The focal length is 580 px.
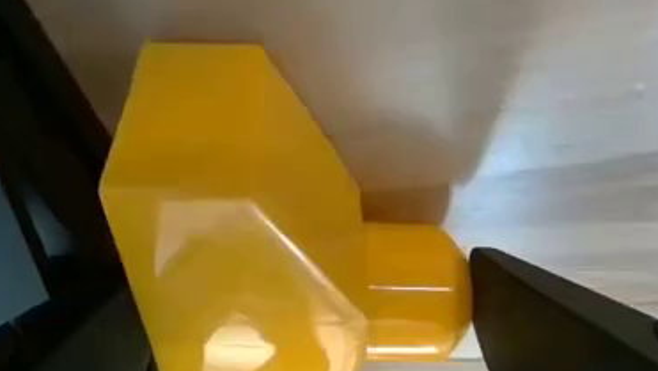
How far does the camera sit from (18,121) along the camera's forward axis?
0.086 meters

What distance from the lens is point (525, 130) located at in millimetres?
105

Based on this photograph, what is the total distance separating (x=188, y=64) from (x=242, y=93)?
1.1 cm

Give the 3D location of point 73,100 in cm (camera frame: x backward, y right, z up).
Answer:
(-10.0, -4.7, 1.6)

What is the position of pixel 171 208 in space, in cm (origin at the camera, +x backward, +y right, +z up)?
(-7.8, -2.2, -0.3)

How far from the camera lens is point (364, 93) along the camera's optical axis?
0.101m

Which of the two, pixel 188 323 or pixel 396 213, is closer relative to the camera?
pixel 188 323

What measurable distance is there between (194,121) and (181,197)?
0.50 inches

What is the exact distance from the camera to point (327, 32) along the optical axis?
9.2 centimetres

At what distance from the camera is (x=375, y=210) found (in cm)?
12.4

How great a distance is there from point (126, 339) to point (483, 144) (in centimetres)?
7.0

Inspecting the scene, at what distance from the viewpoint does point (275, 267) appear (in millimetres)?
87

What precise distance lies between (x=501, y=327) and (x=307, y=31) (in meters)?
0.058

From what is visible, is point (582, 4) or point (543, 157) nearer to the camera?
point (582, 4)

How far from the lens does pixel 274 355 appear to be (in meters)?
0.104

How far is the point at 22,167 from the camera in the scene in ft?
0.282

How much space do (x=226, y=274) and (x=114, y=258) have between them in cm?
2.9

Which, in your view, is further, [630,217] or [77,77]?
[630,217]

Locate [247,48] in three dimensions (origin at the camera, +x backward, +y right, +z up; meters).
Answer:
(-0.093, -0.013, 0.022)

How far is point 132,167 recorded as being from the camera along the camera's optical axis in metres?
0.078
